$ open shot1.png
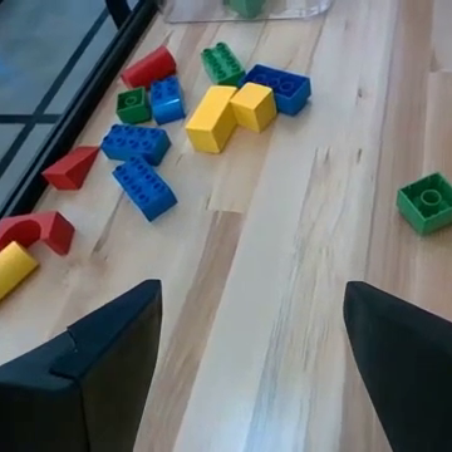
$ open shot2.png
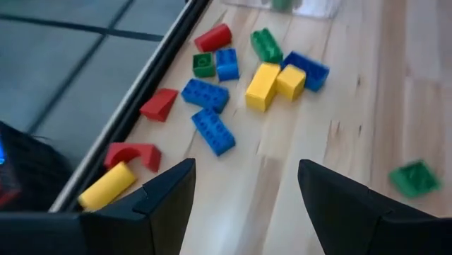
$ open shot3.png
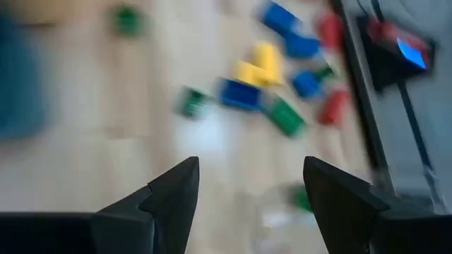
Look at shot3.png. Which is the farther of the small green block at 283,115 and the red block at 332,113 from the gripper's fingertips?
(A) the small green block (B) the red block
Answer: (B) the red block
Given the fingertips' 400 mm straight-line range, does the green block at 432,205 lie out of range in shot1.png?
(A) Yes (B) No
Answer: (B) No
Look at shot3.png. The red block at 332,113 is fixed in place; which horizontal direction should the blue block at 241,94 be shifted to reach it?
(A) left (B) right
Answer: (B) right
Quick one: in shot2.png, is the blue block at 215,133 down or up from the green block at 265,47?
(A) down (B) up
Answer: (A) down
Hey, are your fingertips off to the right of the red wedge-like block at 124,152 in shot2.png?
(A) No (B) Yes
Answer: (B) Yes
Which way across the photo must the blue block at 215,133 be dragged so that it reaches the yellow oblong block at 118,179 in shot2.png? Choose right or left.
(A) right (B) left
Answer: (B) left
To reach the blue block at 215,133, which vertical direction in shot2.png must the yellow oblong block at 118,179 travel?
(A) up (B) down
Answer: (A) up
